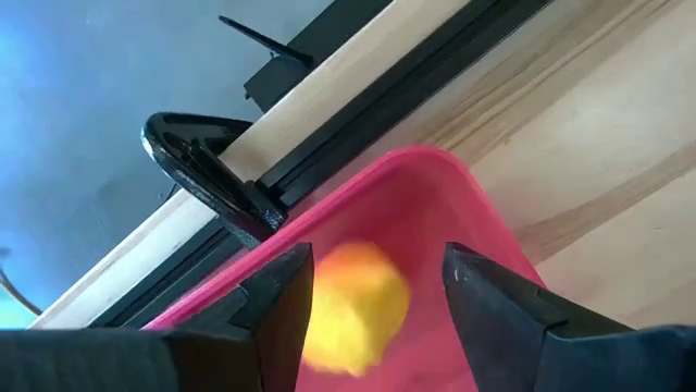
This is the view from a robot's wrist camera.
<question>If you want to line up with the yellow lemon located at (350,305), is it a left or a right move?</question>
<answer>left</answer>
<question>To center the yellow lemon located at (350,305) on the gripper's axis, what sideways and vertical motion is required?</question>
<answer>left: 0.4 in; down: 1.2 in</answer>
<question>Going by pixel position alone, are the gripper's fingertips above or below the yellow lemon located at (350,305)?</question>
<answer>above</answer>
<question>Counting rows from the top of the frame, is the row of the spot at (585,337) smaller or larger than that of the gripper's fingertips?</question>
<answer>larger</answer>
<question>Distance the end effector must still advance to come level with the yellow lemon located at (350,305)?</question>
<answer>~0.8 in</answer>
